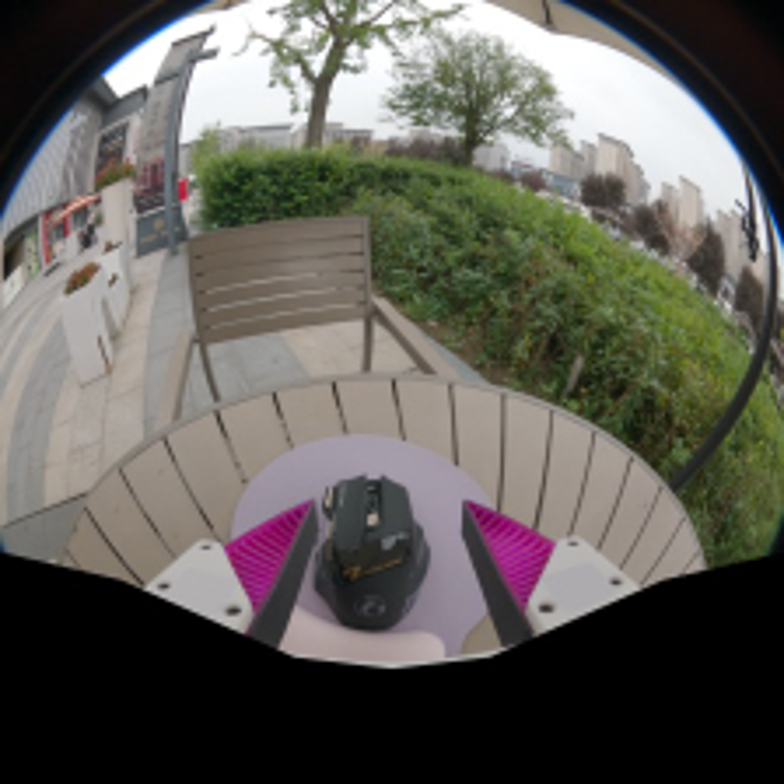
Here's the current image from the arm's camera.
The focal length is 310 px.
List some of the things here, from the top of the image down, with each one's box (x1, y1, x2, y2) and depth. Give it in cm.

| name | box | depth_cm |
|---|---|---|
| green tree | [518, 172, 546, 192] | 374.4 |
| brown slatted chair | [158, 217, 455, 427] | 69.5 |
| purple round mouse pad | [231, 434, 494, 658] | 19.2 |

